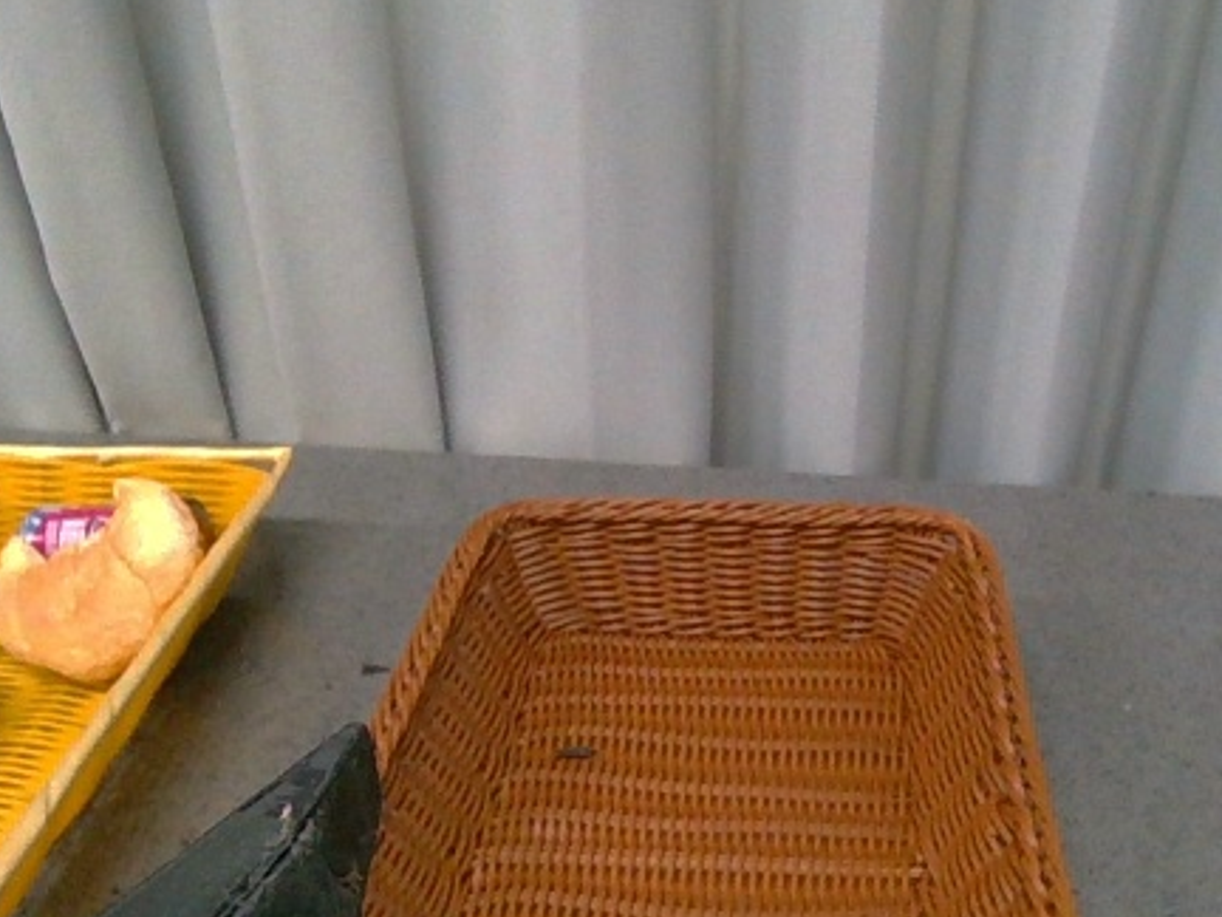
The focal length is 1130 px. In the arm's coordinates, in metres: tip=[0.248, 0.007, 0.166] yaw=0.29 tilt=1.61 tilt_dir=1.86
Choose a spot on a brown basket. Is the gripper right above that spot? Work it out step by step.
Brown basket: at (674, 525)
Going straight down, the gripper lands: below the picture
Gap right in the picture ≈ -0.040 m
Gap up in the picture ≈ 0.383 m
Picture right, in the arm's axes = (cos(yaw), sin(yaw)) = (cos(0.29), sin(0.29)) = (0.958, 0.286)
Picture up, in the arm's axes = (-sin(yaw), cos(yaw)) = (-0.286, 0.958)
Move = gap right × picture right + gap up × picture up = -0.040 × (0.958, 0.286) + 0.383 × (-0.286, 0.958) = (-0.148, 0.355) m
Goal = tip + move = (0.248, 0.007) + (-0.148, 0.355) = (0.100, 0.362) m
Length of the move = √((-0.148)² + 0.355²) = 0.385 m
Lined up (within 0.02 m)? 0.385 ≥ 0.02, so no
